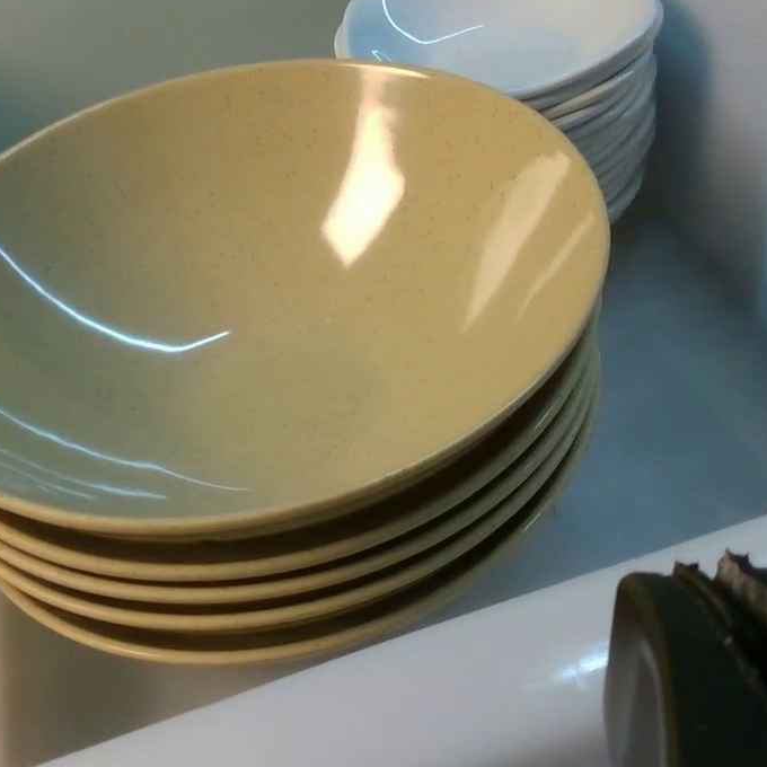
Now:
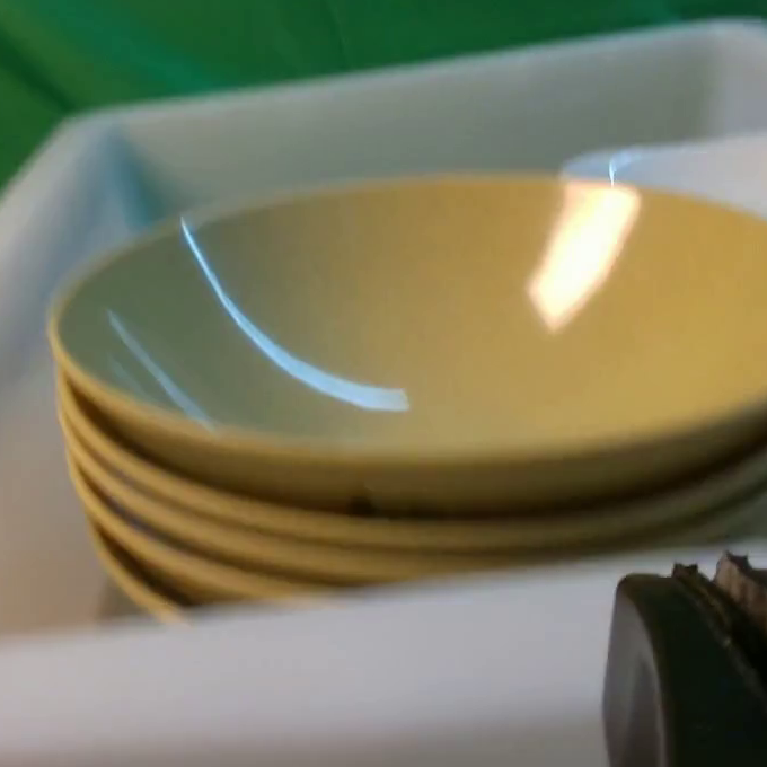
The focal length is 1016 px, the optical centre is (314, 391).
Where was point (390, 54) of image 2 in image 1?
out of view
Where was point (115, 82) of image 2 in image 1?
out of view
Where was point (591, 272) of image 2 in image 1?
[389, 165]
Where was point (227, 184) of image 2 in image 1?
[9, 43]
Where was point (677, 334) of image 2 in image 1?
[471, 231]
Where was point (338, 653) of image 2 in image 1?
[217, 764]
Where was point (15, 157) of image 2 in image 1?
out of view
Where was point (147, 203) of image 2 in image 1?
out of view
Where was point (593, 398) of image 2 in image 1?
[408, 293]
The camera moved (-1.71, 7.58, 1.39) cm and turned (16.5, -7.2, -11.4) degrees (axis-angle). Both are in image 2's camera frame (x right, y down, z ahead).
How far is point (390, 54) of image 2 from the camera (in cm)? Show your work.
Match in image 1: out of view, so can't triangulate
Depth ≈ 60.3 cm
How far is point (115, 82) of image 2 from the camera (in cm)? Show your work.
Match in image 1: out of view, so can't triangulate
Depth ≈ 60.8 cm
